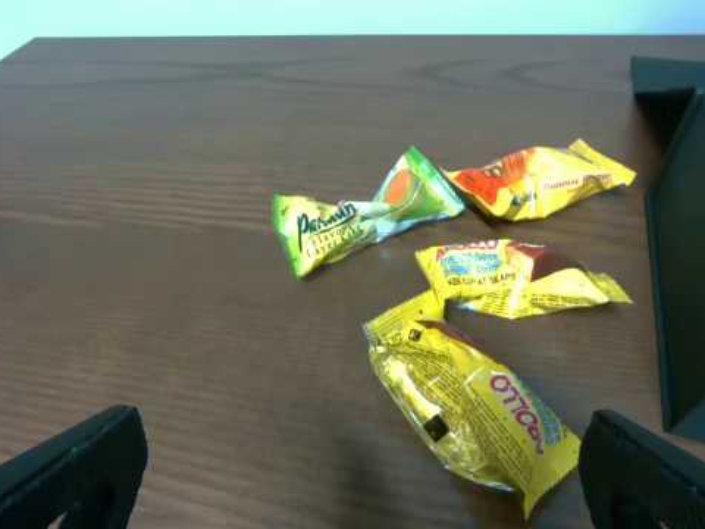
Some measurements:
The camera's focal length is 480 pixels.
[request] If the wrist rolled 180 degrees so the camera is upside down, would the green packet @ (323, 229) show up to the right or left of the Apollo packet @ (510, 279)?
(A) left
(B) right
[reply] (B) right
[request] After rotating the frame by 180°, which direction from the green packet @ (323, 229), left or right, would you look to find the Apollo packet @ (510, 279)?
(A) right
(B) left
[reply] (B) left
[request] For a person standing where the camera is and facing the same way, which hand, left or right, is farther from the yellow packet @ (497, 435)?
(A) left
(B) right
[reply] (A) left
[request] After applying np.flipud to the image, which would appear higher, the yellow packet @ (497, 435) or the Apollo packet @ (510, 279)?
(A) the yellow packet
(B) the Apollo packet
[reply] (A) the yellow packet
